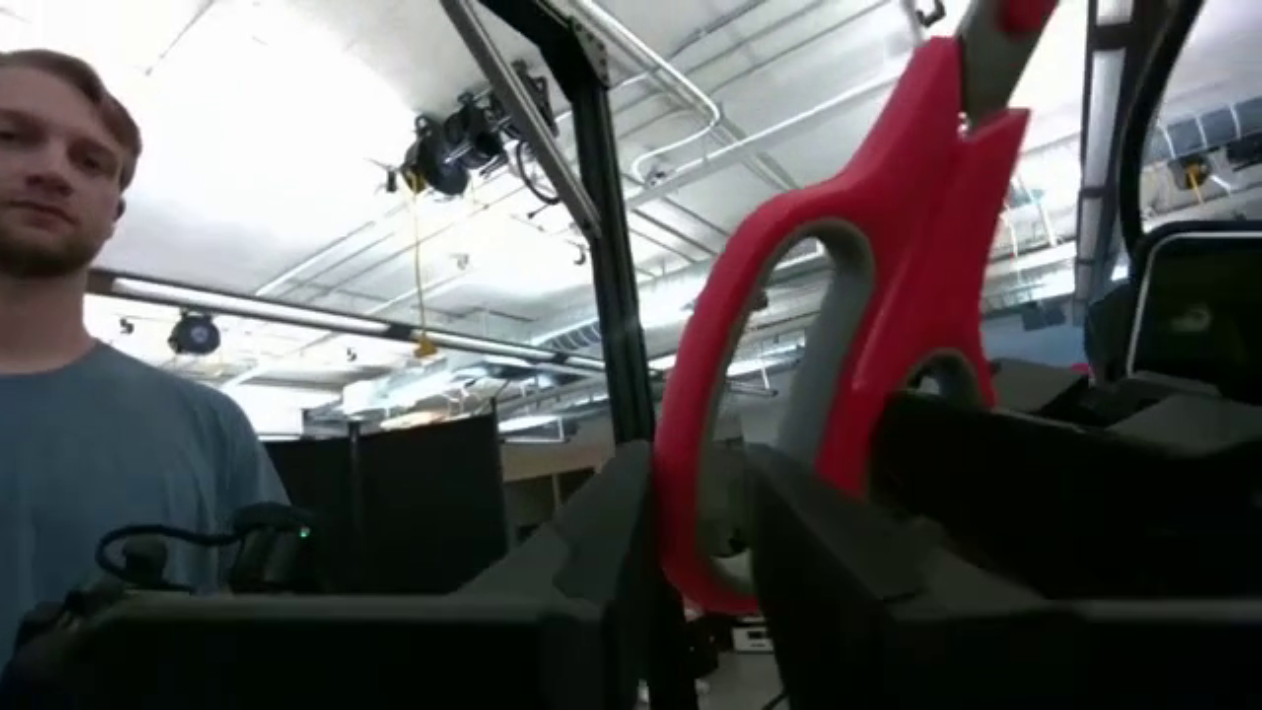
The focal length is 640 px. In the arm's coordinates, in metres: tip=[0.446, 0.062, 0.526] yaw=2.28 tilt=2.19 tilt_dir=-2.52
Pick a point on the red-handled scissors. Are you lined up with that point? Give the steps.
Red-handled scissors: at (900, 215)
Where the gripper would land if lowered straight down: (715, 600)
Offset right in the picture ≈ 0.041 m
Offset up in the picture ≈ -0.010 m, ignoring height (the point only appears above the landing spot because of the viewpoint)
Picture right, in the arm's axes = (cos(yaw), sin(yaw)) = (cos(2.28), sin(2.28)) = (-0.651, 0.759)
Picture up, in the arm's axes = (-sin(yaw), cos(yaw)) = (-0.759, -0.651)
Move = offset right * picture right + offset up * picture up = 0.041 * (-0.651, 0.759) + (-0.010) * (-0.759, -0.651) = (-0.019, 0.038) m
Target = tip + move = (0.446, 0.062) + (-0.019, 0.038) = (0.427, 0.100) m
Distance to move = sqrt((-0.019)^2 + 0.038^2) = 0.042 m
Lined up (within 0.02 m)? 0.042 >= 0.02, so no
